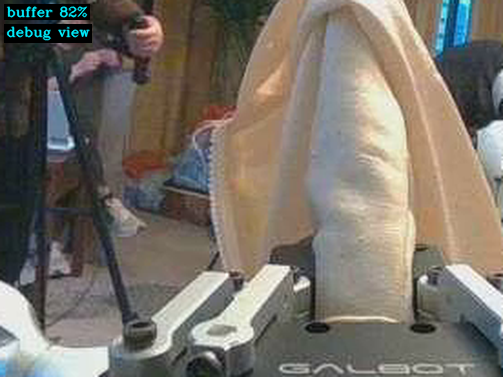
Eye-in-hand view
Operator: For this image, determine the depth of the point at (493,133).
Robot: 2.71 meters from the camera.
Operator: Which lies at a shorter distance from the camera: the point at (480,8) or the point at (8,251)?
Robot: the point at (8,251)
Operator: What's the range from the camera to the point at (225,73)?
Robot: The point at (225,73) sits about 4.87 meters away.
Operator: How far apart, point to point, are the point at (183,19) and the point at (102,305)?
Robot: Around 2.49 meters, point to point.
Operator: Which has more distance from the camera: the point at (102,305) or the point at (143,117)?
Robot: Looks like the point at (143,117).
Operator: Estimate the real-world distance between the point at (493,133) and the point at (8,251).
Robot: Roughly 1.79 meters in a straight line.
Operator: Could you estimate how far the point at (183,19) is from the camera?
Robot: It's 4.80 meters away.
